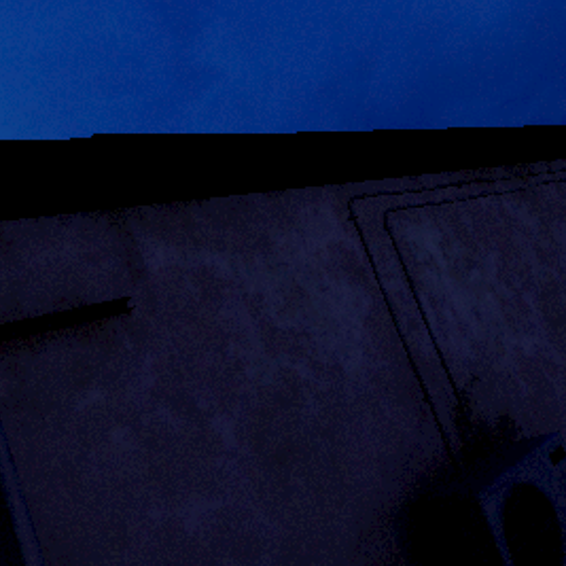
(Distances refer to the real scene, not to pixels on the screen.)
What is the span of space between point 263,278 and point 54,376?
1.03m

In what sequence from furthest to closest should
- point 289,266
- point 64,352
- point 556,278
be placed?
1. point 556,278
2. point 289,266
3. point 64,352

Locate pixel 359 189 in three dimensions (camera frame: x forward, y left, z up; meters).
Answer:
(3.64, -0.42, 0.50)

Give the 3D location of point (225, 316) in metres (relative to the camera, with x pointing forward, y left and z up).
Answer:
(2.82, 0.23, -0.14)

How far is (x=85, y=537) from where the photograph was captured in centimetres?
219

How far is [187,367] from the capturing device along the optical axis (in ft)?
8.61

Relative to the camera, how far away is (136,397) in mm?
2456

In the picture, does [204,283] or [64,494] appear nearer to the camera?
[64,494]

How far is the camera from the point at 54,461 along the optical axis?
221 centimetres

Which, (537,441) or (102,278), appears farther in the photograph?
(537,441)

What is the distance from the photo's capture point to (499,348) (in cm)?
391

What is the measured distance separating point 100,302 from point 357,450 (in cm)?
129

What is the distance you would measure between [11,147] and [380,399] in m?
1.91

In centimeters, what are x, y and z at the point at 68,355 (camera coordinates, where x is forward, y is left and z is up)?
(236, 73, -25)

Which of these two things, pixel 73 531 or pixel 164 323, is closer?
pixel 73 531

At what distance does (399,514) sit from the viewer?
9.87 ft

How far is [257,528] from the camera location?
2563mm

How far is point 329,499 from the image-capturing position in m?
2.81

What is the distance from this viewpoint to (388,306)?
3.43m

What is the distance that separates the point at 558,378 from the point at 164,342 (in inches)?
107

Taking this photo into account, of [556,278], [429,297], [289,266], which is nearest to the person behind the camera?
[289,266]

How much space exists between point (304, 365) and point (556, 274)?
8.18ft

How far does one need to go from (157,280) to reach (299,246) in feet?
2.63
